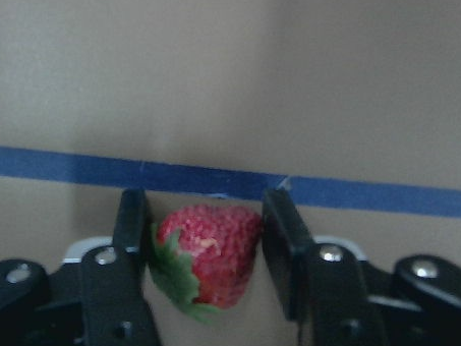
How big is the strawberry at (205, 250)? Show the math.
Actual size ≈ 3.1 cm
Edges: (199, 318), (209, 206)
Size in pixels = √((209 - 199)² + (318 - 206)²) = 112 px
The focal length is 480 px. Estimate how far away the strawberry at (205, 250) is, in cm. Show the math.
Distance from the camera = focal length · actual size / size in pixels = 480 · 3.1 / 112 = 13.3 cm
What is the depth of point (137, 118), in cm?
14.6
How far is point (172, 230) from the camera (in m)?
0.13
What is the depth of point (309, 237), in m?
0.12
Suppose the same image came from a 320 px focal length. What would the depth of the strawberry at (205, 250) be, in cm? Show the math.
Distance from the camera = focal length · actual size / size in pixels = 320 · 3.1 / 112 = 8.9 cm
